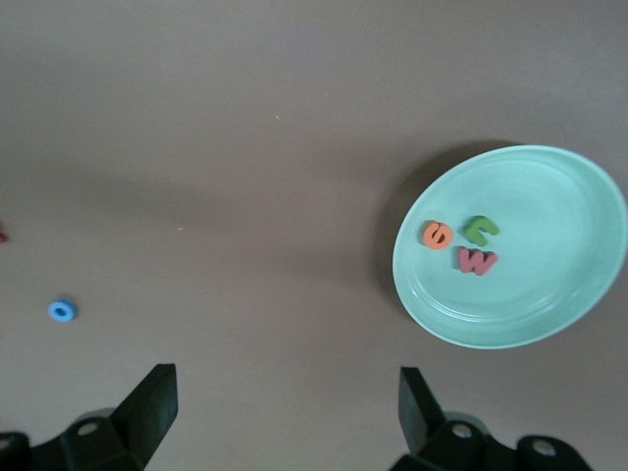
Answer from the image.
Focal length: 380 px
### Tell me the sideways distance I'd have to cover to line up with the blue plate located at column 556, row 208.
Right by 8.9 inches.

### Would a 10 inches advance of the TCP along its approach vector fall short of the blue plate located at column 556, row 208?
Nope.

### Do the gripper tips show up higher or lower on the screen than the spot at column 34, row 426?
Higher.

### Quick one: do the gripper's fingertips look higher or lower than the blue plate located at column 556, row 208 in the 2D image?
Lower.

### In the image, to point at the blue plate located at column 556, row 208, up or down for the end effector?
Up.

